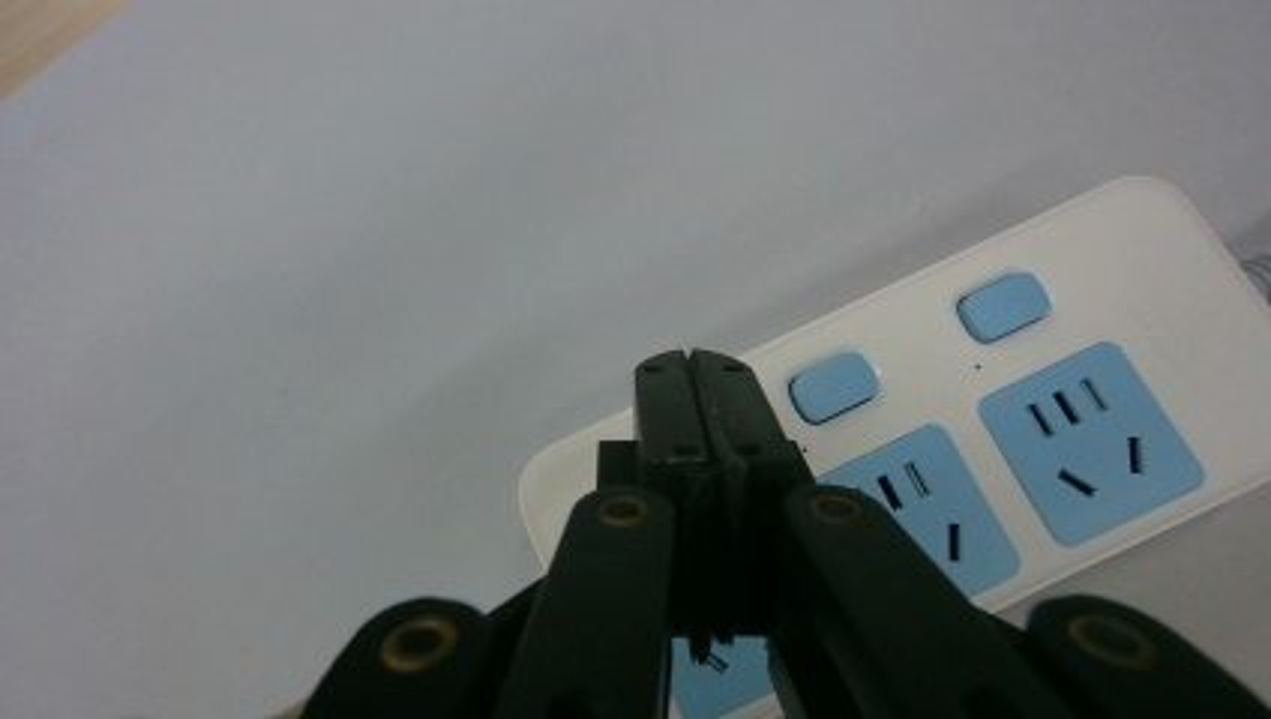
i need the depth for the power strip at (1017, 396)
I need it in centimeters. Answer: about 14.0 centimeters
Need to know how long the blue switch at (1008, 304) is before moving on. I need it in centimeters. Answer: about 2.0 centimeters
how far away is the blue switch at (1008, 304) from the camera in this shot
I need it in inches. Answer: about 5.6 inches
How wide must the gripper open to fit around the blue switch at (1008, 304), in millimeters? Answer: about 12 millimeters
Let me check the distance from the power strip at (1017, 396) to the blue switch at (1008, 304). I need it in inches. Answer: about 0.8 inches
